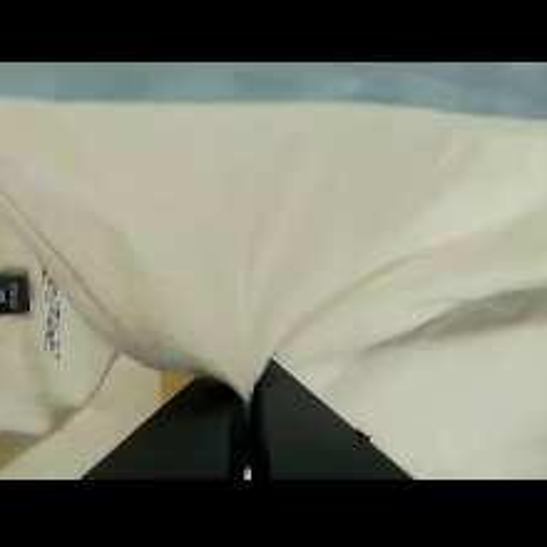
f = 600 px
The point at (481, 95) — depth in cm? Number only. 35.7
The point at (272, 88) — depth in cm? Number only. 27.1
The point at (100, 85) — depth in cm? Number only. 22.6
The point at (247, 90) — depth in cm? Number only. 26.4
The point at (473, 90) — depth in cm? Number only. 35.2
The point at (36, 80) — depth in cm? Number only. 21.2
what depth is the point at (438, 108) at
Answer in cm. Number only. 33.7
